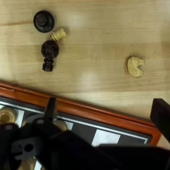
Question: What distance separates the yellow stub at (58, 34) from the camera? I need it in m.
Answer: About 0.247 metres

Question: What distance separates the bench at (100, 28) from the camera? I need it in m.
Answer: About 0.262 metres

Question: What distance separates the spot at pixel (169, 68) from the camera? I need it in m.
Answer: About 0.288 metres

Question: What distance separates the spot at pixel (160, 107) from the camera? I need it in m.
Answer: About 0.149 metres

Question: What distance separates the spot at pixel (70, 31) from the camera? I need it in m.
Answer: About 0.259 metres

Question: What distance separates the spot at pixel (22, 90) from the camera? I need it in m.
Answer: About 0.262 metres

